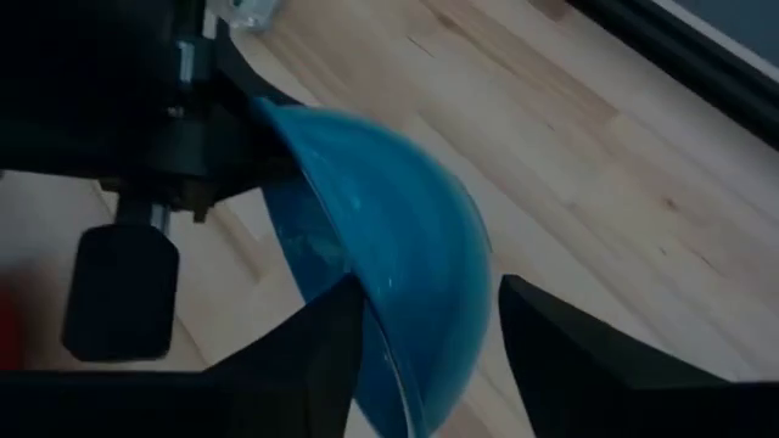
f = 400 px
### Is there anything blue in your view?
Yes, there is.

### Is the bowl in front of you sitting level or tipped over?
The bowl is tipped steeply onto its side.

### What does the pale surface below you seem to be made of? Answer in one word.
Wood

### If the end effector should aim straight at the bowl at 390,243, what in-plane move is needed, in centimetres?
1.2 left / 1.3 up

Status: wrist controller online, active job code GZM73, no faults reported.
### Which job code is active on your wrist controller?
The active job code is GZM73.

